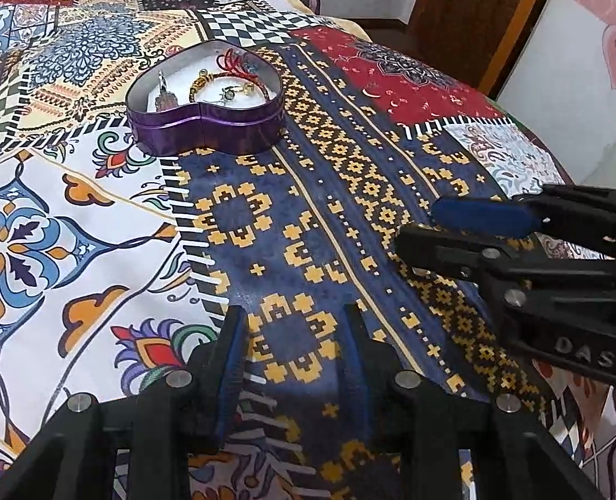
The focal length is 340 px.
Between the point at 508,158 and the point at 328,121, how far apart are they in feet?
0.460

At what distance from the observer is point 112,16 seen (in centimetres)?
25.0

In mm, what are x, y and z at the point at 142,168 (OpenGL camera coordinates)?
(-100, 49, -184)

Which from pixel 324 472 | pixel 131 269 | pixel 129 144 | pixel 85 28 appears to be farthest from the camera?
pixel 85 28

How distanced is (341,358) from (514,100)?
1217 mm

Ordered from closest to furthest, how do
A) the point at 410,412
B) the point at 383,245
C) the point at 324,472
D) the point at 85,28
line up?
the point at 410,412, the point at 324,472, the point at 383,245, the point at 85,28

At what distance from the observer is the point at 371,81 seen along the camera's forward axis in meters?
0.254

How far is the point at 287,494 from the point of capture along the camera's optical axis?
89 mm

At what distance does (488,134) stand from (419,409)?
250mm

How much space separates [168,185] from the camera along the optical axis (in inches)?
7.01

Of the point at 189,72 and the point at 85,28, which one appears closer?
the point at 189,72

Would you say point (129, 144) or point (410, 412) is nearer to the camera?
point (410, 412)

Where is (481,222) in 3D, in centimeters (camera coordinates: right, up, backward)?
(8.8, 1.3, -15.5)

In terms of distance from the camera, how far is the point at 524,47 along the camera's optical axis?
81.1cm

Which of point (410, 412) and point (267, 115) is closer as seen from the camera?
point (410, 412)

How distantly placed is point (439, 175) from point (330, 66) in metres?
0.140

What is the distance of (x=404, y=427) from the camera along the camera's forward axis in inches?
2.72

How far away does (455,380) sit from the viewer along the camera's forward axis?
0.130m

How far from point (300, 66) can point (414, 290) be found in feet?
0.678

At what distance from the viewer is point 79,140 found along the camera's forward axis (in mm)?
180

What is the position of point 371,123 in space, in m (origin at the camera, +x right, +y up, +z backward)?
(0.045, 0.088, -0.222)

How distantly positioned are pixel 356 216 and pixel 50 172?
0.187 m

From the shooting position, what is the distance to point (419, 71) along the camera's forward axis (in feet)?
0.915
